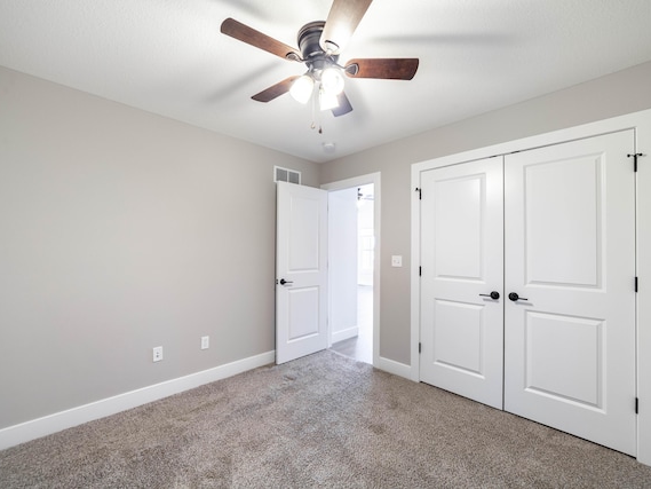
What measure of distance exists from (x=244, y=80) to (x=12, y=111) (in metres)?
1.55

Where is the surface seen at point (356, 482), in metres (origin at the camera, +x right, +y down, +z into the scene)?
(0.17, 1.33, 1.65)

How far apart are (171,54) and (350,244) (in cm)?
320

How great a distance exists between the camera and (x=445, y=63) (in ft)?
6.17

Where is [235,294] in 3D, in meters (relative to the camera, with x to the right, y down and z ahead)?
(-0.96, 0.53, 3.12)

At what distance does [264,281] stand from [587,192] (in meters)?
2.95

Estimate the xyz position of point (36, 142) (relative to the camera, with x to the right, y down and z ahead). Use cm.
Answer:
(-201, -71, 205)

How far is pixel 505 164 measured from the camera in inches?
95.0

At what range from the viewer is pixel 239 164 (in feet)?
10.4

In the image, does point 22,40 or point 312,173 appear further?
point 312,173

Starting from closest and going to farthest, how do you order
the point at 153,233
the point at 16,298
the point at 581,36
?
the point at 581,36 < the point at 16,298 < the point at 153,233

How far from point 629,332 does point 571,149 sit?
1.28 m

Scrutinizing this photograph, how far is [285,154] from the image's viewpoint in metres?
3.60

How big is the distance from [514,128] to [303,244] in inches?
92.4

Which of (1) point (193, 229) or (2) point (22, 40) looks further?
(1) point (193, 229)

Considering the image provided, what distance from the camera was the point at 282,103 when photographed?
7.86ft

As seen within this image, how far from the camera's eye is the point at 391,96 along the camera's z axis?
2.26 meters

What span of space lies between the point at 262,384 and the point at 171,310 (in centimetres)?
110

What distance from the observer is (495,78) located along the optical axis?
204 cm

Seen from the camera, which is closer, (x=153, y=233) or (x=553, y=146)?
(x=553, y=146)

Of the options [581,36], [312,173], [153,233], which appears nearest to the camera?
[581,36]

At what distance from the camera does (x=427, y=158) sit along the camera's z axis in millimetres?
2902

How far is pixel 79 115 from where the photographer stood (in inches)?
87.3
